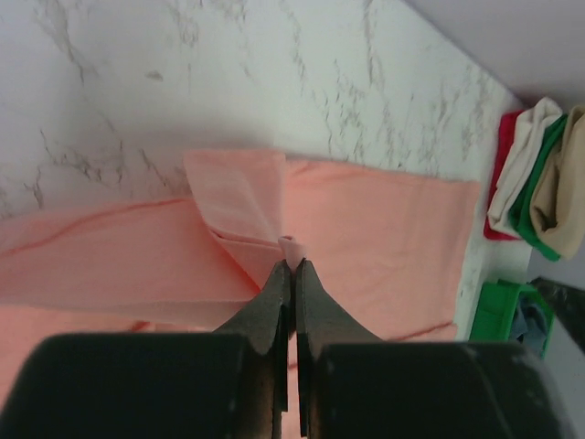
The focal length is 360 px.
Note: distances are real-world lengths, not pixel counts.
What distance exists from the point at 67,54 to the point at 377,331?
0.43 m

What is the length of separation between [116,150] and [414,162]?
34.7 cm

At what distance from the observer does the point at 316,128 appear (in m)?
0.35

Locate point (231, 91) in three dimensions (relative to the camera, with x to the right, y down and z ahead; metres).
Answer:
(-0.053, -0.105, 0.290)

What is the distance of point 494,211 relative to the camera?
0.56 m

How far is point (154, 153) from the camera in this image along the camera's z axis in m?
0.26

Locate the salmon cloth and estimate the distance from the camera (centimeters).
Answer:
[291, 245], 14.6 centimeters

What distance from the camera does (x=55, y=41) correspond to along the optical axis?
215mm

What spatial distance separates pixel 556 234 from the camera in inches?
20.00

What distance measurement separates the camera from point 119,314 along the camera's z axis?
0.738 feet

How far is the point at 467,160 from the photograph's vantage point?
538 millimetres

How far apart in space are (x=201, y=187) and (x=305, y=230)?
0.14 meters

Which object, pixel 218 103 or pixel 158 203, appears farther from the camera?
pixel 218 103

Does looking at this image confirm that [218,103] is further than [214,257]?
Yes

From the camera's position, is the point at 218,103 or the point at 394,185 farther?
the point at 394,185

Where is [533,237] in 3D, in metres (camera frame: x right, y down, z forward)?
(0.373, 0.026, 0.561)

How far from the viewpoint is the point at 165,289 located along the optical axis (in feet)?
0.77

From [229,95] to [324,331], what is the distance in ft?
0.84
